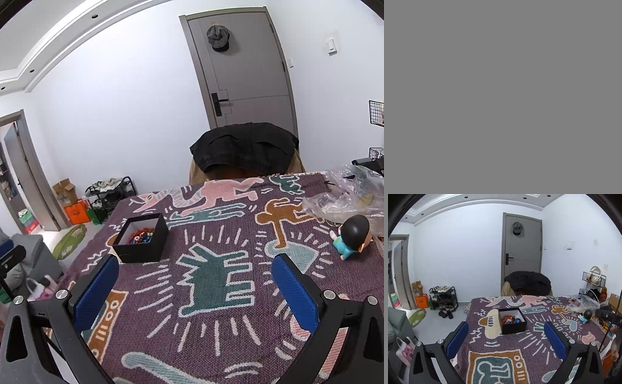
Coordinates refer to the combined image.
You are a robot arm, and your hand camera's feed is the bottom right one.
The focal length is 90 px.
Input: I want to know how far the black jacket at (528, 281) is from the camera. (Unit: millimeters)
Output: Estimated at 868 mm.
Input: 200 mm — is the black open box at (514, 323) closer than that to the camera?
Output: no
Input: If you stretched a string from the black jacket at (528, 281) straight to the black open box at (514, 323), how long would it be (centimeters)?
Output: Around 61.6 cm.
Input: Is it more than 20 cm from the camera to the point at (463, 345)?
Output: yes
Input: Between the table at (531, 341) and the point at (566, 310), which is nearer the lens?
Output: The table at (531, 341) is nearer.
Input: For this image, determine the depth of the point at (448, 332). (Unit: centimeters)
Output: It's about 116.5 cm away.
